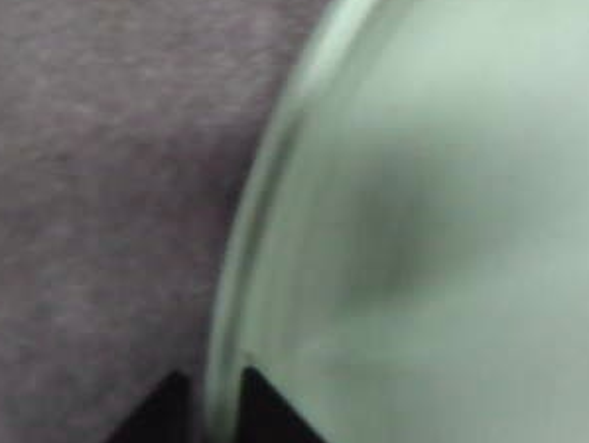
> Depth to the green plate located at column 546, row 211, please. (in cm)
14.4 cm.
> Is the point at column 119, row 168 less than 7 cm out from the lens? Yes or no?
No.
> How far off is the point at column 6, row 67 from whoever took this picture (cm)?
14.6 cm.
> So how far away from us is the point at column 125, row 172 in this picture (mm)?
156 mm.
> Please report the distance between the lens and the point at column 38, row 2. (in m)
0.147 m.
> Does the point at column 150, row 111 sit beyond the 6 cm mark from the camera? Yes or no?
Yes.
